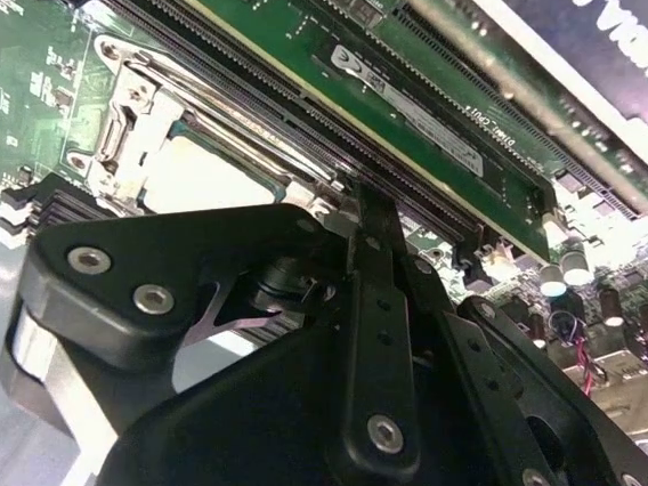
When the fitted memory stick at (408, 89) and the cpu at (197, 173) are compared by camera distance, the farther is the cpu.
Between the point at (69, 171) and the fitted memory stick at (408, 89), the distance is 0.142 m.
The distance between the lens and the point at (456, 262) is 0.150 m.
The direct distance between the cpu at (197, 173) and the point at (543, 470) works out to 0.130 m.
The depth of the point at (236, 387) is 0.069 m.
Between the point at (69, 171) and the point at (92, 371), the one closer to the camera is the point at (92, 371).
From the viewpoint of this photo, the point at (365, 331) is 0.081 m away.
